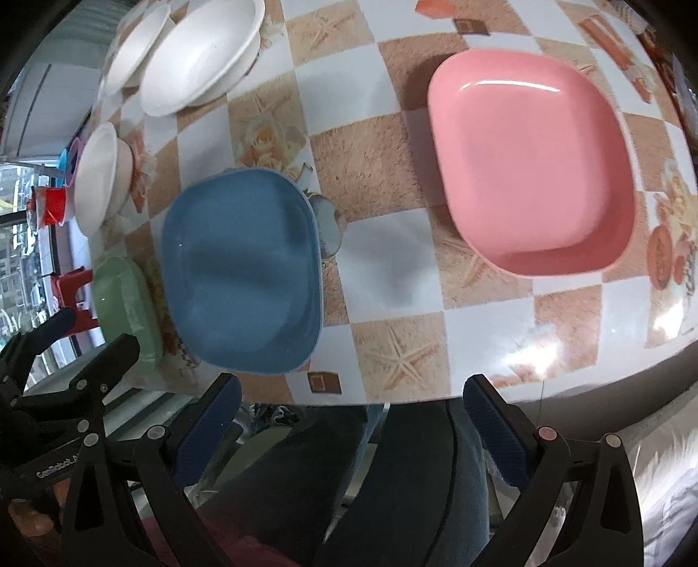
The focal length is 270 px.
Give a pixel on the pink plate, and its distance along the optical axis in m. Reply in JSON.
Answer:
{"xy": [532, 174], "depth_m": 0.115}

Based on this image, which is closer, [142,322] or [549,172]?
[549,172]

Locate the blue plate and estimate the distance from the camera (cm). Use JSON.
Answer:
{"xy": [242, 271], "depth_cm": 17.2}

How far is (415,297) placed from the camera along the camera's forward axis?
14.9cm

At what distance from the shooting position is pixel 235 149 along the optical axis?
0.504ft

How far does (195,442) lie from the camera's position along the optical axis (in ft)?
0.214

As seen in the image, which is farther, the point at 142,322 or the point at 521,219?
the point at 142,322

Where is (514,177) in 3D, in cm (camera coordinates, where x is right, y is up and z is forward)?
(9.1, 6.7, 11.9)

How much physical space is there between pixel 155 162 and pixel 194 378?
20.5 centimetres

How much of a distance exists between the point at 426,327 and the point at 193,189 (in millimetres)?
189

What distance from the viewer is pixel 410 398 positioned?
16.2 cm

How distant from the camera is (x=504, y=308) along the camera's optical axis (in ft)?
0.448

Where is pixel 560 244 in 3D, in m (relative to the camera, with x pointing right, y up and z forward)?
(0.121, 0.031, 0.119)

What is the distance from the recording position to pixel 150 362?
212mm

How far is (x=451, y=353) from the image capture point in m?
0.150

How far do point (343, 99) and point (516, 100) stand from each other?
0.106m

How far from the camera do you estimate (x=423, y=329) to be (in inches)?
5.96

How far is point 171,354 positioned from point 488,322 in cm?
26.7

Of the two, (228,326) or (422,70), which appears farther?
(228,326)
